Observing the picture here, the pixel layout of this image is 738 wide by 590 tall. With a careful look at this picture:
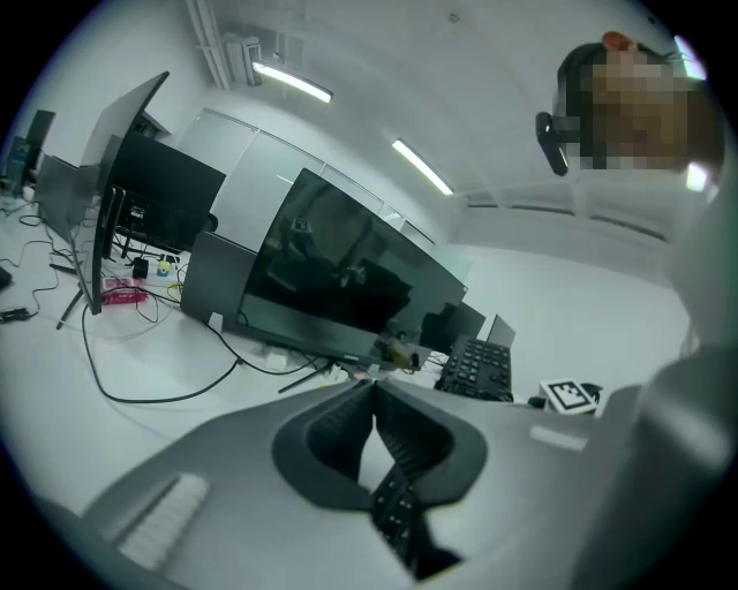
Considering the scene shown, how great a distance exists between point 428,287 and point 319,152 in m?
3.025

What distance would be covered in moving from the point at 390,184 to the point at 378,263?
309.7 cm

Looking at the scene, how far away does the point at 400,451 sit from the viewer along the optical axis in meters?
0.077

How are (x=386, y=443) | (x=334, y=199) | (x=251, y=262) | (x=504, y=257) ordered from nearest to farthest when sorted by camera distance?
(x=386, y=443)
(x=334, y=199)
(x=251, y=262)
(x=504, y=257)

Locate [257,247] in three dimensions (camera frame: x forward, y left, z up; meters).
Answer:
(2.284, 1.712, 0.705)

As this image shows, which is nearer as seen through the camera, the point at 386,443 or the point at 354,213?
the point at 386,443

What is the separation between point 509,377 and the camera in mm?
252

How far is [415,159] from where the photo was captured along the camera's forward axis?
81.59 inches

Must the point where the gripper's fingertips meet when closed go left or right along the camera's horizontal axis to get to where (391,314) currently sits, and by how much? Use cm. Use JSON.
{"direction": "right", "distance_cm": 4.6}

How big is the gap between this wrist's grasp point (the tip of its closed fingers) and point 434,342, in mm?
553

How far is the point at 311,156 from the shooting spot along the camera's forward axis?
222.6cm

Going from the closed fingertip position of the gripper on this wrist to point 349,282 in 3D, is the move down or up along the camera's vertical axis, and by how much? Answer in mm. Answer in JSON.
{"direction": "up", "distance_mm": 79}

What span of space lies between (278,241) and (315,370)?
384mm

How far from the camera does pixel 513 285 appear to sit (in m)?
2.201

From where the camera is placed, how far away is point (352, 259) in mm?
382

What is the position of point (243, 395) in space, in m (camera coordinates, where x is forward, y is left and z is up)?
(0.284, 0.268, -0.213)

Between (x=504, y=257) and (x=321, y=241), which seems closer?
(x=321, y=241)

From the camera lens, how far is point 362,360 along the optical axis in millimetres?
490

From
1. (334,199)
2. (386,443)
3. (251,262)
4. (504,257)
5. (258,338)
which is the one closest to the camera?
(386,443)

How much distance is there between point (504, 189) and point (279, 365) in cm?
392.8

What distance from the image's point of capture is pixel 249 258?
0.391 m

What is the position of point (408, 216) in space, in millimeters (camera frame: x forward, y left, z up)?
(3125, -703, 1500)

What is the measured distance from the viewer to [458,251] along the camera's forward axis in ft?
10.653

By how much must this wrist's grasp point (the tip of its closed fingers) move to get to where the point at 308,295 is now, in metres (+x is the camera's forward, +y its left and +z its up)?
(0.257, 0.147, 0.050)

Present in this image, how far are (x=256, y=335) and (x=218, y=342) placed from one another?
113 mm

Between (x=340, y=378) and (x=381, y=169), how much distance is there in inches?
130.38

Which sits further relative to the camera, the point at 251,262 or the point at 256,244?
the point at 256,244
